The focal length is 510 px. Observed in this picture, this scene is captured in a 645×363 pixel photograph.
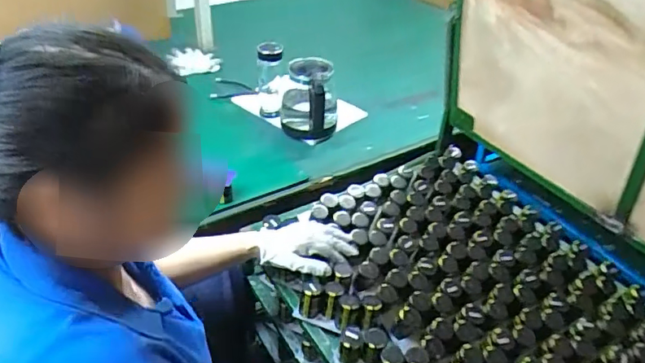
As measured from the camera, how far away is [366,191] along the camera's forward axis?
106.9 cm

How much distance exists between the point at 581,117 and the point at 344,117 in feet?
2.082

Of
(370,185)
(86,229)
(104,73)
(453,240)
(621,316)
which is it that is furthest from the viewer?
(370,185)

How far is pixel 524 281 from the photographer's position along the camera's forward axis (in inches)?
35.21

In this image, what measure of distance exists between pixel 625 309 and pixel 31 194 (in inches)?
34.76

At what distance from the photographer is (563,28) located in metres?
0.815

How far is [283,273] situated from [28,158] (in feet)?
1.719

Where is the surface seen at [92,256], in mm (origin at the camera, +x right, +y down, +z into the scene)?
(-216, 71, 476)

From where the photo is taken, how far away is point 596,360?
0.780 meters

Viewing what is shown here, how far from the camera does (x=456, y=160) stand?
3.877 feet

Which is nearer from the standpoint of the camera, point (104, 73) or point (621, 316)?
point (104, 73)

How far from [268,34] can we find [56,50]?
183.6 centimetres

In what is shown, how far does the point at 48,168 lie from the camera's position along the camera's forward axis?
431mm

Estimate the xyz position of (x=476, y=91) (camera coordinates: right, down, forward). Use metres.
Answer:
(0.334, -0.195, 1.109)

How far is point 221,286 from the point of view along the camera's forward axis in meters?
0.981

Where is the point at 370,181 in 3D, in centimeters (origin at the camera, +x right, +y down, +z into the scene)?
(10.3, 0.1, 110.5)

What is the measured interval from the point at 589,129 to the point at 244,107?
86.6 cm

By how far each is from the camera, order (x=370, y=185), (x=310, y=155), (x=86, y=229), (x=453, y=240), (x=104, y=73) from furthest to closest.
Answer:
(x=310, y=155)
(x=370, y=185)
(x=453, y=240)
(x=86, y=229)
(x=104, y=73)

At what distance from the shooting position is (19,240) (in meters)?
0.469

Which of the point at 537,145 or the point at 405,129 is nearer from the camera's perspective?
the point at 537,145

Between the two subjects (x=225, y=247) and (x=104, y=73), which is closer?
(x=104, y=73)

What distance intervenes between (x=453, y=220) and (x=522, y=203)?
17.3cm

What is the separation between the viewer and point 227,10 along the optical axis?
7.227 ft
